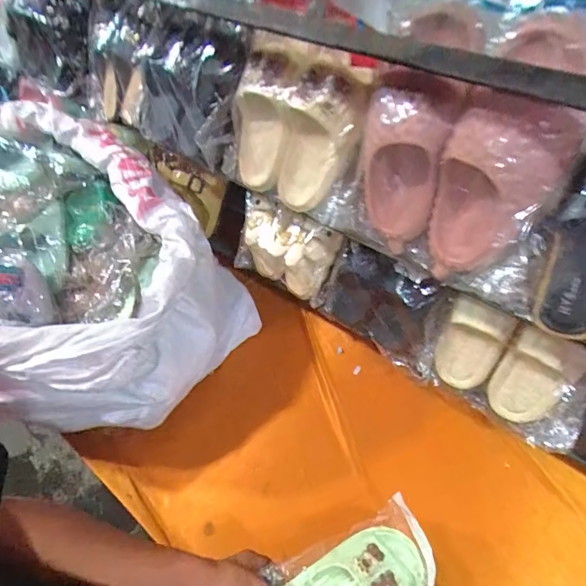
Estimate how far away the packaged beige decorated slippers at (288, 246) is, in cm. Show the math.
Endpoints: (245, 200), (341, 247)
Physical size ≈ 21.6 cm
Size in the image = √((341 − 245)² + (247 − 200)²) = 107 px
Focal length ≈ 390 px
Depth = focal length × physical size ÷ size in the image = 390 × 21.6 ÷ 107 = 78.7 cm
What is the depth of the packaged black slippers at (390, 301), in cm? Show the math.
Endpoints: (312, 303), (433, 370)
Physical size ≈ 24.8 cm
Size in the image = √((433 − 312)² + (370 − 303)²) = 138 px
Depth = focal length × physical size ÷ size in the image = 390 × 24.8 ÷ 138 = 70.1 cm
